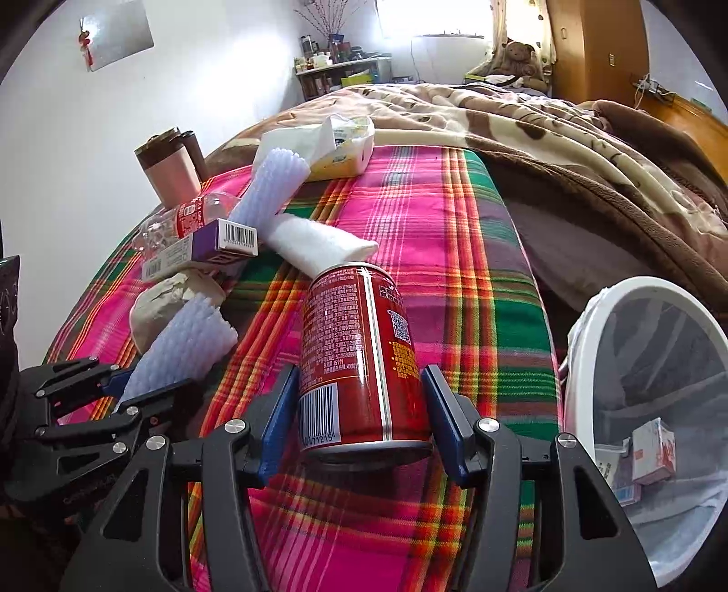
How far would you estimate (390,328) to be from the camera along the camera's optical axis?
11.2 centimetres

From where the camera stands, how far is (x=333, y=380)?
0.319ft

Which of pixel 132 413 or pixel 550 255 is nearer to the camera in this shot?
pixel 132 413

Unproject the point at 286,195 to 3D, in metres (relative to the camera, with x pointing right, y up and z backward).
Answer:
(-0.058, 0.089, -0.215)

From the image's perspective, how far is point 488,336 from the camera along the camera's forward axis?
0.144 m

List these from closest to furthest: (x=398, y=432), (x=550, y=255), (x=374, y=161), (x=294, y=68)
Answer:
(x=398, y=432) → (x=374, y=161) → (x=550, y=255) → (x=294, y=68)

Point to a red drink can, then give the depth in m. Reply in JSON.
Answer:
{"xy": [359, 359], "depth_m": 0.100}

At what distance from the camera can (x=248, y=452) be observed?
0.229ft

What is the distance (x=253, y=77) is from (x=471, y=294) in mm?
2081

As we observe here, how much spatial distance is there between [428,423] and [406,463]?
2.0cm

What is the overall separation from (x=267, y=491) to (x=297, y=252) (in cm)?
15.2

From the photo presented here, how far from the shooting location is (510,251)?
7.31 inches

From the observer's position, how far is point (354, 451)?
82mm

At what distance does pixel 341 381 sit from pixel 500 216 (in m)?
0.207

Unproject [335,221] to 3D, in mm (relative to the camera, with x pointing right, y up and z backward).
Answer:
(-20, 73, -243)

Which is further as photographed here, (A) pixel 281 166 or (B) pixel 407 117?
(B) pixel 407 117

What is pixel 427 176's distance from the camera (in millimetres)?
277

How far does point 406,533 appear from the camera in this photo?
0.088 meters
